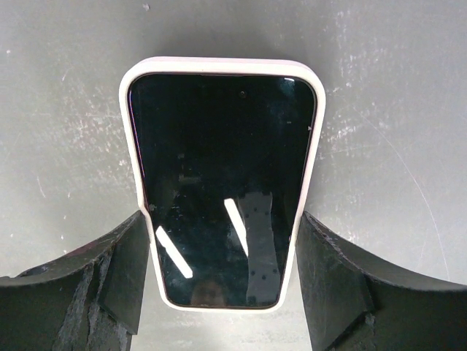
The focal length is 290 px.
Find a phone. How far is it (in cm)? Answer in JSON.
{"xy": [222, 131], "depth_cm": 11.0}
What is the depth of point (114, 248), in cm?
9.5
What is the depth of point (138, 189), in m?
0.12
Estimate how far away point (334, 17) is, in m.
0.10
